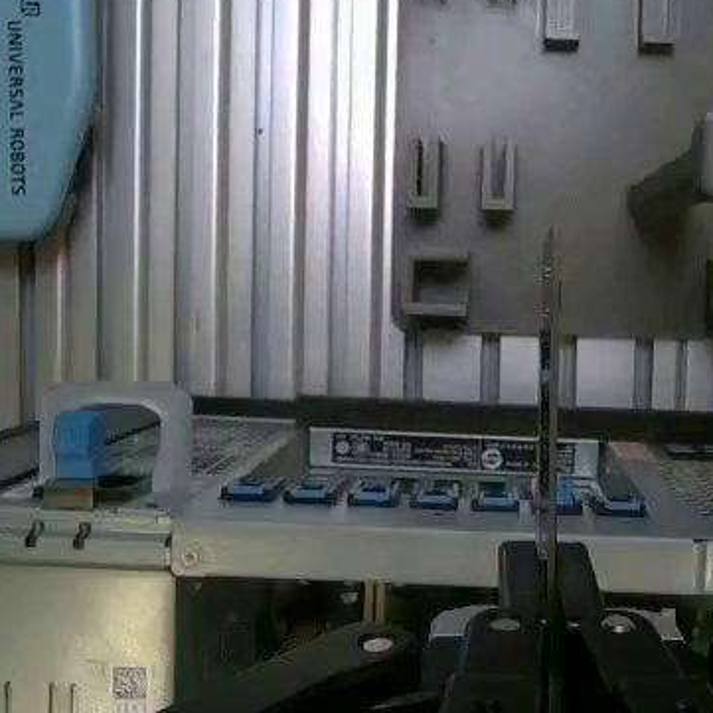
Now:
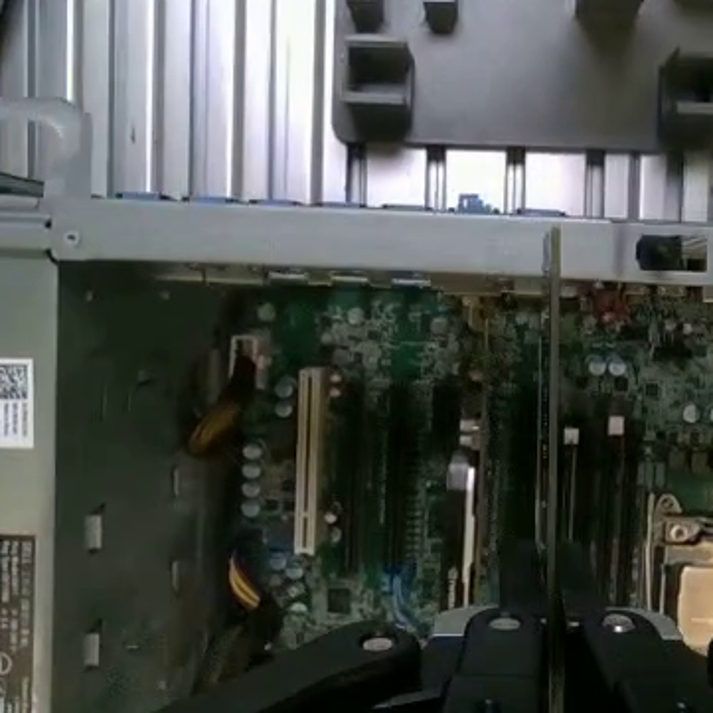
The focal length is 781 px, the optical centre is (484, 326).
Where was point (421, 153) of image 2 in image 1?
[476, 339]
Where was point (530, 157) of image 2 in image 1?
[581, 341]
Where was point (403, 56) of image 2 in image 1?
[463, 263]
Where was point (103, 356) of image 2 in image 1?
[205, 627]
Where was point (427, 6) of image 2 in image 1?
[486, 213]
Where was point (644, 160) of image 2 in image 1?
[691, 344]
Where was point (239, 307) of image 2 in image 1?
hidden
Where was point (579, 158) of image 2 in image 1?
[629, 343]
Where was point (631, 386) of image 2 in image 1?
hidden
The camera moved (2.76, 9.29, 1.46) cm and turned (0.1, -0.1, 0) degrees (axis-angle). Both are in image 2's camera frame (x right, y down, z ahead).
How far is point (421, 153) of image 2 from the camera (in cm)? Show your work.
In image 1: (476, 339)
Lens distortion: small
Without the rotation = (476, 339) rotated by (-0.1, 0.1, 0) degrees = (477, 340)
Shift in y = 340 - 153 = 187 px
Pixels from centre = 340 - 326 = 14 px
Depth = (focal length · move down - pixels from centre · move ahead) / shift = (781 · 9.29 - 14 · 1.46) / 187 = (7255.49 - 20.44) / 187 = 7235.05 / 187 = 38.7 cm
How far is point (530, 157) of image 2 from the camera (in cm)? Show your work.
In image 1: (581, 341)
Lens distortion: small
Without the rotation = (581, 341) rotated by (-0.1, 0.1, 0) degrees = (582, 342)
Shift in y = 342 - 157 = 185 px
Pixels from centre = 342 - 326 = 16 px
Depth = (focal length · move down - pixels from centre · move ahead) / shift = (781 · 9.29 - 16 · 1.46) / 185 = (7255.49 - 23.36) / 185 = 7232.13 / 185 = 39.1 cm
